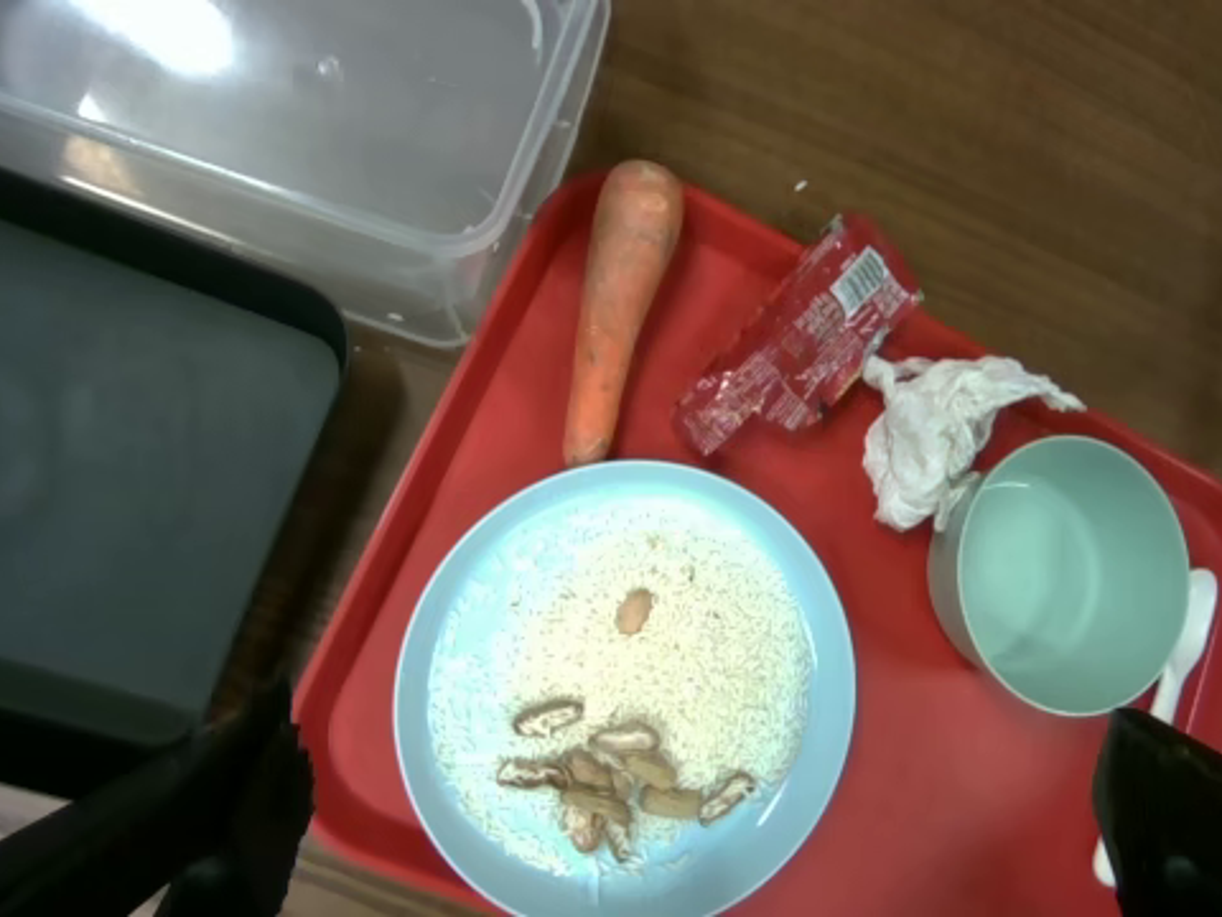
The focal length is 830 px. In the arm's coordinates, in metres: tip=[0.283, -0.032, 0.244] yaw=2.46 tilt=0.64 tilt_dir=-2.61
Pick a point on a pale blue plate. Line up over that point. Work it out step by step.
Pale blue plate: at (731, 854)
Where the gripper would land: (545, 625)
Offset right in the picture ≈ 0.078 m
Offset up in the picture ≈ -0.093 m
Picture right, in the arm's axes = (cos(yaw), sin(yaw)) = (cos(2.46), sin(2.46)) = (-0.777, 0.630)
Picture up, in the arm's axes = (-sin(yaw), cos(yaw)) = (-0.630, -0.777)
Move = offset right · picture right + offset up · picture up = 0.078 · (-0.777, 0.630) + (-0.093) · (-0.630, -0.777) = (-0.002, 0.121) m
New position = tip + move = (0.283, -0.032) + (-0.002, 0.121) = (0.281, 0.089) m
Length of the move = √((-0.002)² + 0.121²) = 0.121 m
Lined up before the move (within 0.02 m)? 0.121 ≥ 0.02, so no
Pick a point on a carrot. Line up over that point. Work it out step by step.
Carrot: at (640, 199)
Where the gripper would land: (545, 625)
Offset right in the picture ≈ 0.029 m
Offset up in the picture ≈ 0.169 m
Picture right, in the arm's axes = (cos(yaw), sin(yaw)) = (cos(2.46), sin(2.46)) = (-0.777, 0.630)
Picture up, in the arm's axes = (-sin(yaw), cos(yaw)) = (-0.630, -0.777)
Move = offset right · picture right + offset up · picture up = 0.029 · (-0.777, 0.630) + 0.169 · (-0.630, -0.777) = (-0.129, -0.113) m
New position = tip + move = (0.283, -0.032) + (-0.129, -0.113) = (0.154, -0.145) m
Length of the move = √((-0.129)² + (-0.113)²) = 0.171 m
Lined up before the move (within 0.02 m)? 0.171 ≥ 0.02, so no
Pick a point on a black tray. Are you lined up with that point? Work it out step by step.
Black tray: at (115, 365)
Where the gripper would land: (545, 625)
Offset right in the picture ≈ -0.163 m
Offset up in the picture ≈ 0.097 m
Picture right, in the arm's axes = (cos(yaw), sin(yaw)) = (cos(2.46), sin(2.46)) = (-0.777, 0.630)
Picture up, in the arm's axes = (-sin(yaw), cos(yaw)) = (-0.630, -0.777)
Move = offset right · picture right + offset up · picture up = -0.163 · (-0.777, 0.630) + 0.097 · (-0.630, -0.777) = (0.066, -0.178) m
New position = tip + move = (0.283, -0.032) + (0.066, -0.178) = (0.349, -0.210) m
Length of the move = √(0.066² + (-0.178)²) = 0.190 m
Lined up (within 0.02 m)? 0.190 ≥ 0.02, so no
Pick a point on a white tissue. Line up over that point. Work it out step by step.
White tissue: at (945, 396)
Where the gripper would land: (545, 625)
Offset right in the picture ≈ 0.169 m
Offset up in the picture ≈ 0.100 m
Picture right, in the arm's axes = (cos(yaw), sin(yaw)) = (cos(2.46), sin(2.46)) = (-0.777, 0.630)
Picture up, in the arm's axes = (-sin(yaw), cos(yaw)) = (-0.630, -0.777)
Move = offset right · picture right + offset up · picture up = 0.169 · (-0.777, 0.630) + 0.100 · (-0.630, -0.777) = (-0.194, 0.029) m
New position = tip + move = (0.283, -0.032) + (-0.194, 0.029) = (0.089, -0.003) m
Length of the move = √((-0.194)² + 0.029²) = 0.196 m
Lined up before the move (within 0.02 m)? 0.196 ≥ 0.02, so no
